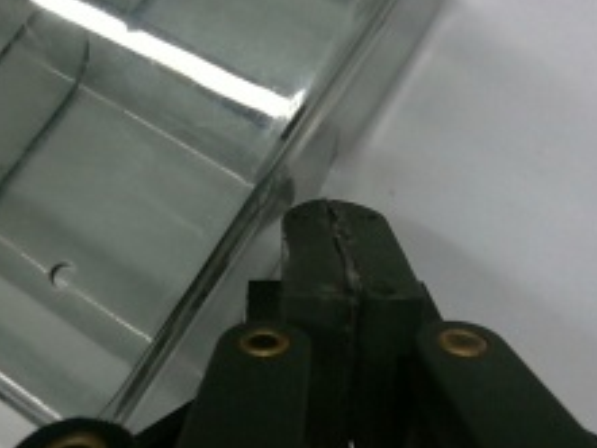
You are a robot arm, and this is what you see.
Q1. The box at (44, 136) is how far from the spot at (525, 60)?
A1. I'd say 0.109 meters.

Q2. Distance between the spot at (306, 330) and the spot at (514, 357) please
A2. roughly 0.025 meters

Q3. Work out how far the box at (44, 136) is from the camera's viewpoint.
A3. Approximately 0.122 meters.

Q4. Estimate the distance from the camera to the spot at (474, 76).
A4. 0.136 meters or so.

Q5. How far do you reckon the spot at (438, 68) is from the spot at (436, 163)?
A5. Best guess: 0.024 meters.

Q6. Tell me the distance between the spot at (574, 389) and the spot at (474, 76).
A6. About 0.071 meters apart.

